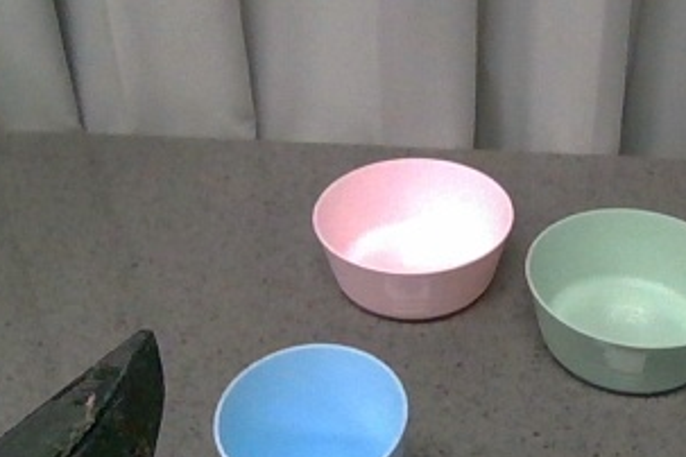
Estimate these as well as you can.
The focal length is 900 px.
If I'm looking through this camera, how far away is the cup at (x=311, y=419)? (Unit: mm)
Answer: It's about 407 millimeters away.
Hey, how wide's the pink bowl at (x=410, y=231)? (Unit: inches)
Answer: Probably around 4 inches.
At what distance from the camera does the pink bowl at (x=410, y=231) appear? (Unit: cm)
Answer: 60 centimeters from the camera.
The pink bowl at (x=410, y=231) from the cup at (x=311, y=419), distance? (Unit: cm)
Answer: Straight line: 21 centimeters.
